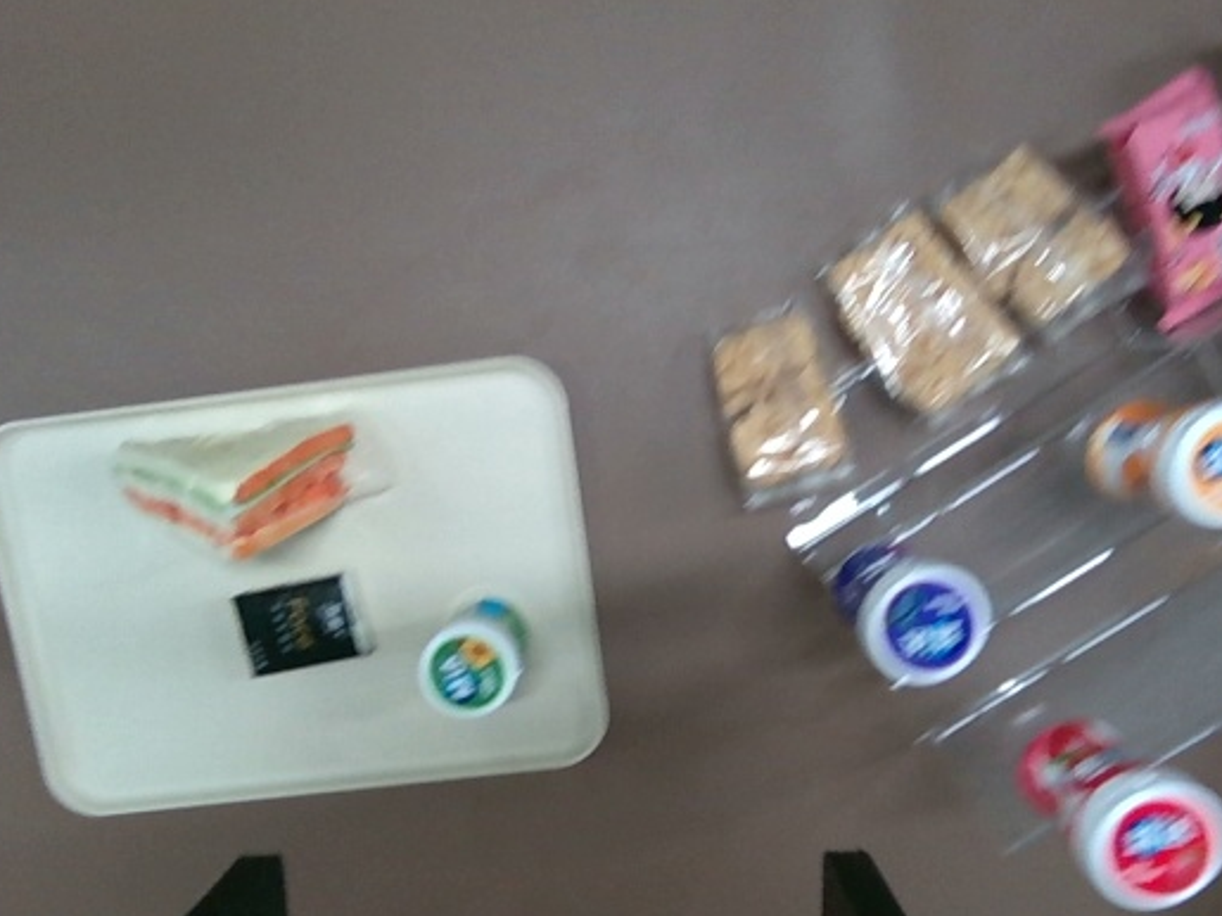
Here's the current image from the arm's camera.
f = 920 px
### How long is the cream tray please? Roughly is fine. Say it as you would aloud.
thirty-nine centimetres

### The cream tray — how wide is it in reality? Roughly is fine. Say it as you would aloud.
twenty-seven centimetres

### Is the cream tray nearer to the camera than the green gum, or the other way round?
the green gum

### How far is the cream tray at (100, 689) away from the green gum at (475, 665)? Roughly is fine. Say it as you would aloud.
twenty-eight centimetres

